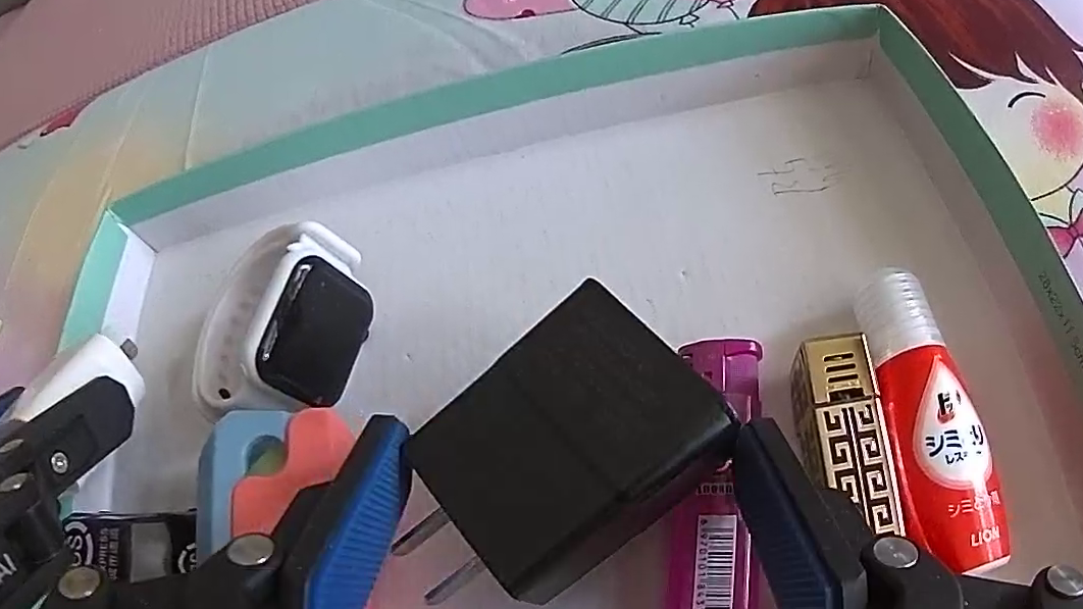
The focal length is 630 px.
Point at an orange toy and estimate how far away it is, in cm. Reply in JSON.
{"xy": [318, 437], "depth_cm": 13.7}
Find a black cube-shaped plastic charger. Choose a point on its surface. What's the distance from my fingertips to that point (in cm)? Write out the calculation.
Where the fingertips would meet: at (570, 436), depth ≈ 12.9 cm
Black cube-shaped plastic charger: at (590, 427), depth ≈ 10.6 cm
Forward = object depth - fingertip depth = 10.6 - 12.9 = -2.3 cm
Right of the fingertips ≈ 0.3 cm
Down from the fingertips ≈ -0.8 cm
Total distance = sqrt(forward^2 + right^2 + down^2) = sqrt((-2.3)^2 + 0.3^2 + (-0.8)^2) = 2.5 cm
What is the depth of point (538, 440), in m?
0.11
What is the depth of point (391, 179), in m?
0.20
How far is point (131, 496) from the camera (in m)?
0.16
